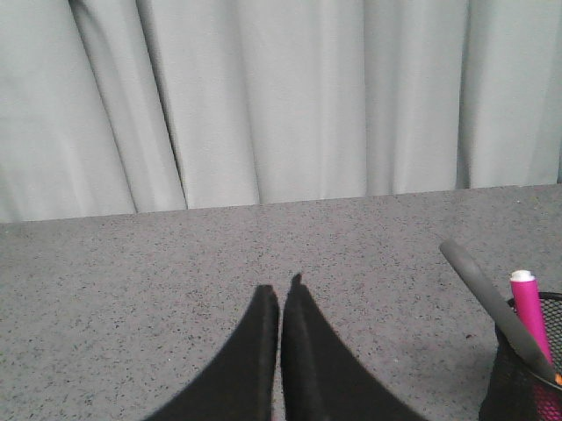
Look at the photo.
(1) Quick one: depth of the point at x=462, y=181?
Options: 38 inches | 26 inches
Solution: 26 inches
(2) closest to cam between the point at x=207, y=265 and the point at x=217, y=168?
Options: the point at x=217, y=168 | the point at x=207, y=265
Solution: the point at x=207, y=265
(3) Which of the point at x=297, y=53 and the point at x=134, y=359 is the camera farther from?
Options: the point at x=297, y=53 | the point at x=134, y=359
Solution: the point at x=297, y=53
